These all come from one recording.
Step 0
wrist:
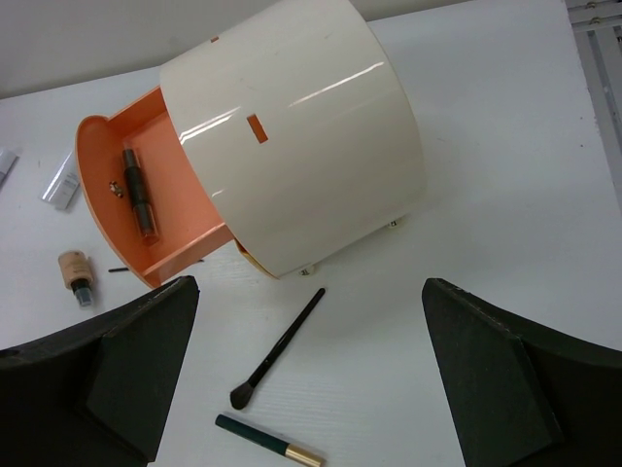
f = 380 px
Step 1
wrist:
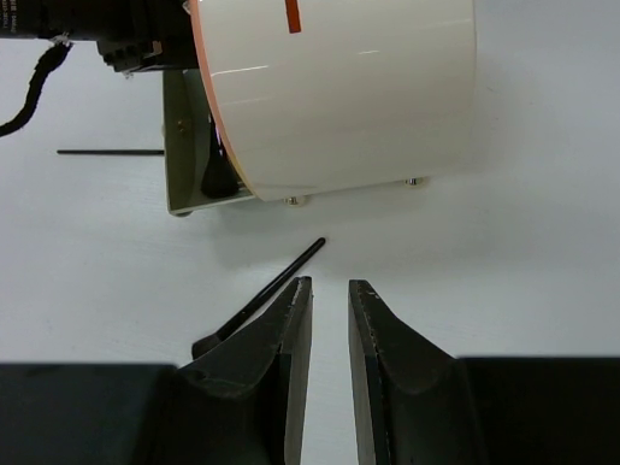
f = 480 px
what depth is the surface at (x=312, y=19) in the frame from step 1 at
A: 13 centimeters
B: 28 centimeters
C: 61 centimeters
B
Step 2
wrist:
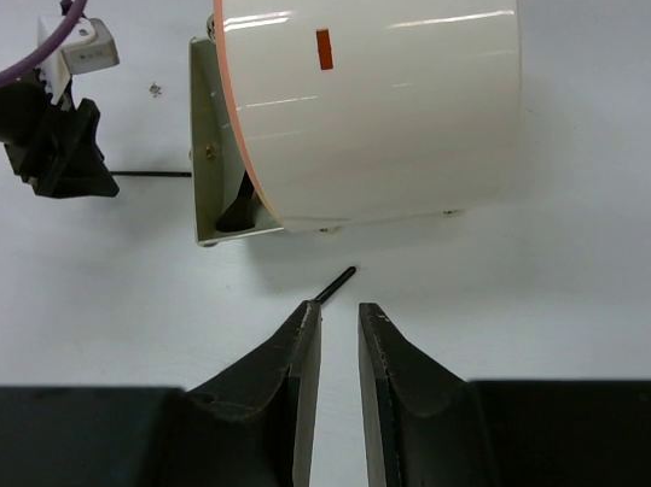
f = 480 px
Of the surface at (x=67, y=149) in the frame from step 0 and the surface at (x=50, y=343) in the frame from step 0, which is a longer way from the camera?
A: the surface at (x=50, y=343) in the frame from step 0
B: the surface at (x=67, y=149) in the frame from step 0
B
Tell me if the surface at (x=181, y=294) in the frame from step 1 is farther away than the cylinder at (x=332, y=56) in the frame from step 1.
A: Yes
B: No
A
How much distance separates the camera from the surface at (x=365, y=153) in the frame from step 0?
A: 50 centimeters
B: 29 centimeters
B
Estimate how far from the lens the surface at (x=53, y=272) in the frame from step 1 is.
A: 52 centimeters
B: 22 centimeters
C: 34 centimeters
A
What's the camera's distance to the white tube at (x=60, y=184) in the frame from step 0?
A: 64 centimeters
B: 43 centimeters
A
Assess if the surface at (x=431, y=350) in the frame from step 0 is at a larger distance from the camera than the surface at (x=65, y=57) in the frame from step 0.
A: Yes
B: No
B
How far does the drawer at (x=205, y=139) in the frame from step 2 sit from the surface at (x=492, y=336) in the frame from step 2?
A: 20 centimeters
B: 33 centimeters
B
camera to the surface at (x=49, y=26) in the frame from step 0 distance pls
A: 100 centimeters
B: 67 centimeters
B
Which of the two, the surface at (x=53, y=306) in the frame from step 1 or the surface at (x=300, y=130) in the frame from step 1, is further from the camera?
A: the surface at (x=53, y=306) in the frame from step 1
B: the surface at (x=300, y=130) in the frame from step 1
A
